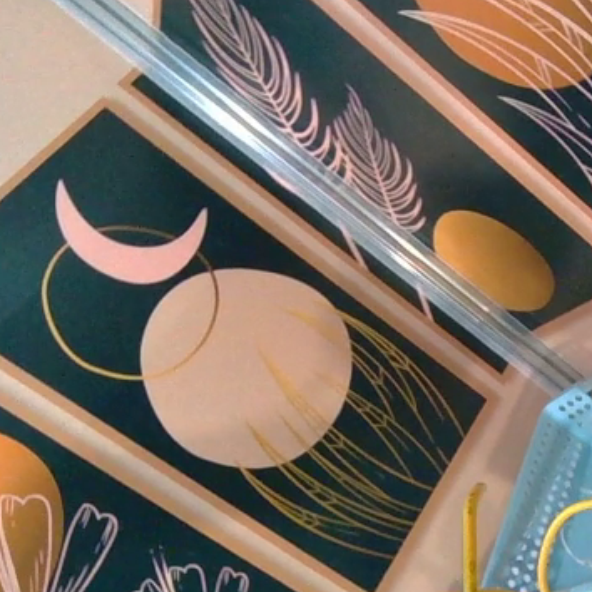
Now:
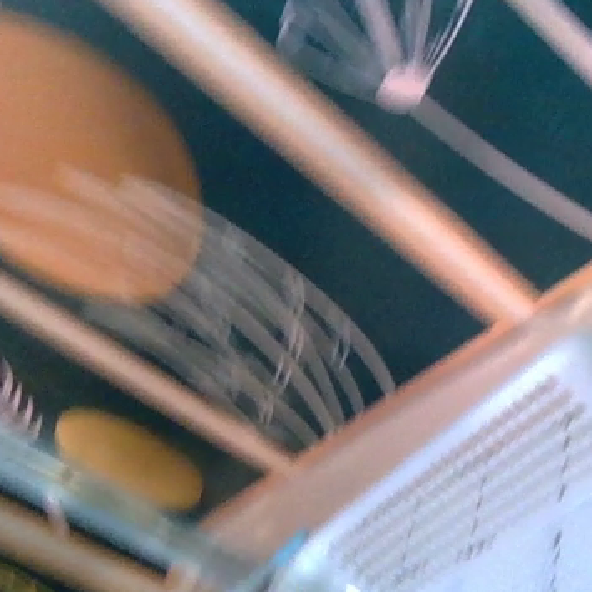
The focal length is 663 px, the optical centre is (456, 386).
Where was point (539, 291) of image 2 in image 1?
out of view
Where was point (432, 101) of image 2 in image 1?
out of view
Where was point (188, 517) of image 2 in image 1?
[530, 321]
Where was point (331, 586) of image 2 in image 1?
out of view
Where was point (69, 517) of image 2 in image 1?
[432, 309]
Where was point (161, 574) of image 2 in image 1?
[500, 368]
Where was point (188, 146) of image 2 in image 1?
out of view
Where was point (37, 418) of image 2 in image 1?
[420, 219]
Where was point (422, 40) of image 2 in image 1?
out of view
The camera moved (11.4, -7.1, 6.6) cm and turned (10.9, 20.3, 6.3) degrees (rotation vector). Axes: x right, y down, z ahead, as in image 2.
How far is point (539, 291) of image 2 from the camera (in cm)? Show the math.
Same point in image 1: out of view, so can't triangulate
Depth by eye ≈ 47.1 cm
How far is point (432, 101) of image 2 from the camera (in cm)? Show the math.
Same point in image 1: out of view, so can't triangulate
Depth by eye ≈ 38.4 cm
